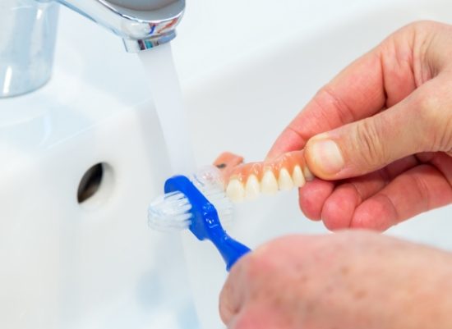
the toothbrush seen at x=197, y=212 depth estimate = 52 centimeters
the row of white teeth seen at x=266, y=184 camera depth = 52 centimeters
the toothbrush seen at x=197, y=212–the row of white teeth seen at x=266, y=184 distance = 4 centimeters
